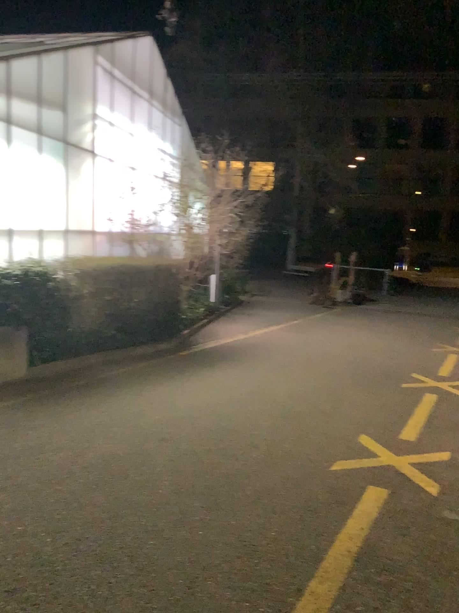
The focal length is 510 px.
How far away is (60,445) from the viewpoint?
4281 millimetres

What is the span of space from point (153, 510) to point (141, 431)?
1.42m

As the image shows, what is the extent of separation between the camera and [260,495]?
3.57 meters

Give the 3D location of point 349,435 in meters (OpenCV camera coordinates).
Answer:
(1.11, 1.25, 4.66)

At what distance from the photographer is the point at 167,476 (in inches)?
151

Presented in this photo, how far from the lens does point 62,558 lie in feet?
9.12

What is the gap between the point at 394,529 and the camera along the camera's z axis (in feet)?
10.5

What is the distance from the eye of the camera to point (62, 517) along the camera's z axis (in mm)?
3184

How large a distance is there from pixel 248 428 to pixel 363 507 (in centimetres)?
158

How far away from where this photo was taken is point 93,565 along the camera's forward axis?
273cm

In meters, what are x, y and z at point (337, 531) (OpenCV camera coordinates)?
(0.67, 1.43, 3.14)

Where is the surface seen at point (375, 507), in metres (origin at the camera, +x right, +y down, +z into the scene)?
(1.00, 1.41, 3.45)

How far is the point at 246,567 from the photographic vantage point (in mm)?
2770

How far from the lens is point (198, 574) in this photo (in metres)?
2.69
